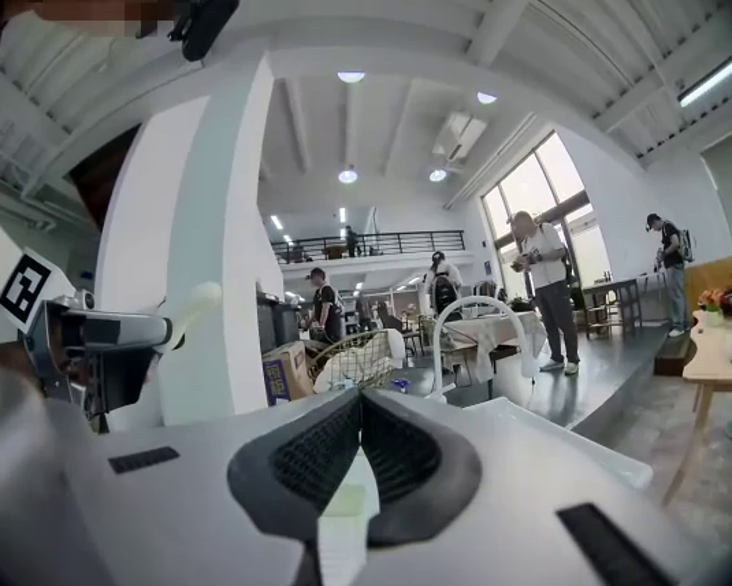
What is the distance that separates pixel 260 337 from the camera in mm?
1081

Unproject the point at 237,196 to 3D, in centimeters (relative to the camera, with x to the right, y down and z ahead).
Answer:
(-42.8, -31.9, 58.0)

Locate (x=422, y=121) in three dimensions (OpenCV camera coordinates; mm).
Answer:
(1448, -4367, 4238)

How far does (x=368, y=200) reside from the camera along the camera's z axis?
6.18 m

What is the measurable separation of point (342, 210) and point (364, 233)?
103.4cm

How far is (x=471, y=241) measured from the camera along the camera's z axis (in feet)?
20.02

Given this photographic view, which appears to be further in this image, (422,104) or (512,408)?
(422,104)

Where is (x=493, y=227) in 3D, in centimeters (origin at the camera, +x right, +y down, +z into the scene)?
(384.7, -194.0, 550.8)

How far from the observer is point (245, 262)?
64.6cm

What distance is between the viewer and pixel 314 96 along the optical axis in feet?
11.65

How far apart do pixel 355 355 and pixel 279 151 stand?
20.797ft

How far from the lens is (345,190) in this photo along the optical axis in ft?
19.91

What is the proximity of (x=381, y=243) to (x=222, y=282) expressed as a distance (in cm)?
602.1

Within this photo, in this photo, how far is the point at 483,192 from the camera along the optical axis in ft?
17.74

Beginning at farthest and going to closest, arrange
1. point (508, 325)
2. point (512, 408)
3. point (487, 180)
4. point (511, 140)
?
point (487, 180), point (511, 140), point (508, 325), point (512, 408)

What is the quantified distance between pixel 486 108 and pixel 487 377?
5768mm

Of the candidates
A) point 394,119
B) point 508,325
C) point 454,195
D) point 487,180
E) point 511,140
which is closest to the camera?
point 508,325

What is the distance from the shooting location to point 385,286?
6.83 meters

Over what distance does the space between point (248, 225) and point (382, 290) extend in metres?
6.19

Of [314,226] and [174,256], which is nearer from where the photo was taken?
[174,256]

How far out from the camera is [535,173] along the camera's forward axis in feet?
12.29

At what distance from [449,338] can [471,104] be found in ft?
17.92

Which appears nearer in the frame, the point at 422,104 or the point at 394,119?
the point at 422,104
